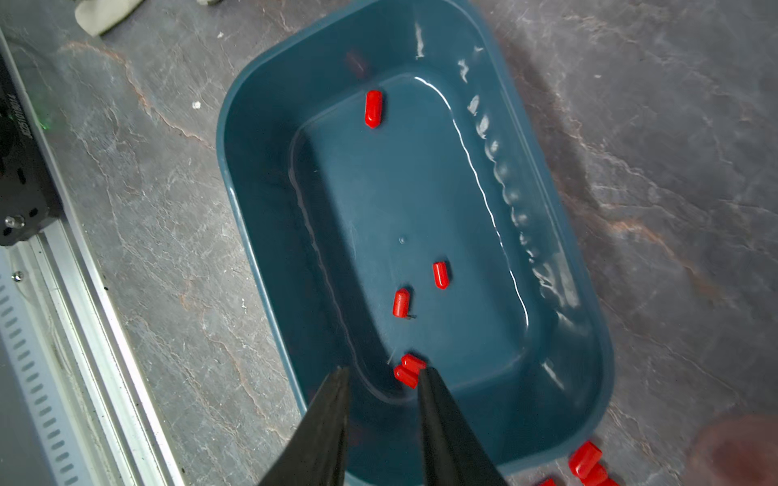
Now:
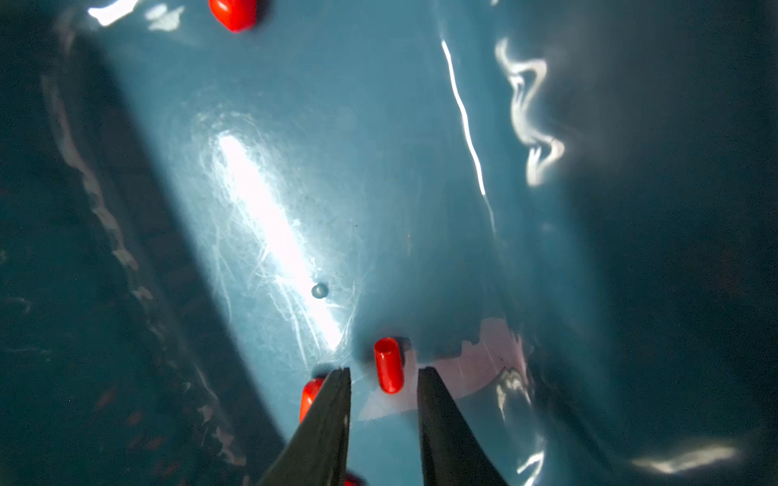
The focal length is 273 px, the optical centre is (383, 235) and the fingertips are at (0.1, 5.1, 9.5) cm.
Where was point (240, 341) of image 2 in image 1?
[359, 272]
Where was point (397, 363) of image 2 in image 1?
[445, 272]
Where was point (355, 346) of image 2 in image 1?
[421, 268]
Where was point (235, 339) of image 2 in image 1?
[356, 271]
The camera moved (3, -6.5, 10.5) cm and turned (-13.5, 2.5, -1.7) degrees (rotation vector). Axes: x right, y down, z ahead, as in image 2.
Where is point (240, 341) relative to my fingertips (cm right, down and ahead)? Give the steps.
Same point in image 1: (359, 272)
Lens distortion: small
With the camera's turn undone = (359, 272) rotated by (13.5, -2.5, 1.7) degrees = (347, 206)
Parallax in y = 206 - 341 = -135 px
Pixels from centre = 206 - 235 = -29 px
Depth = (focal length * move down - pixels from centre * move ahead) / parallax = (273 * (-6.5) - (-29) * 10.5) / (-135) = (-1774.5 - (-304.5)) / (-135) = -1470 / (-135) = 10.9 cm
Right of the camera ≈ -5.7 cm
Down from the camera ≈ 4.0 cm
Offset = (right, down, depth) - fingertips = (-5.7, 4.0, 10.9) - (0.1, 5.1, 9.5) = (-5.8, -1.1, 1.4) cm
Between the fingers? no
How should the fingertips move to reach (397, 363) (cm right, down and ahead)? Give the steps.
Same point in image 1: (445, 272)
Lens distortion: small
With the camera's turn undone = (445, 272) rotated by (13.5, -2.5, 1.7) degrees = (432, 209)
Parallax in y = 209 - 363 = -154 px
Pixels from centre = 209 - 235 = -26 px
Depth = (focal length * move down - pixels from centre * move ahead) / parallax = (273 * (-6.5) - (-26) * 10.5) / (-154) = (-1774.5 - (-273)) / (-154) = -1501.5 / (-154) = 9.8 cm
Right of the camera ≈ 0.5 cm
Down from the camera ≈ 4.3 cm
Offset = (right, down, depth) - fingertips = (0.5, 4.3, 9.8) - (0.1, 5.1, 9.5) = (0.4, -0.8, 0.3) cm
Between the fingers? maybe
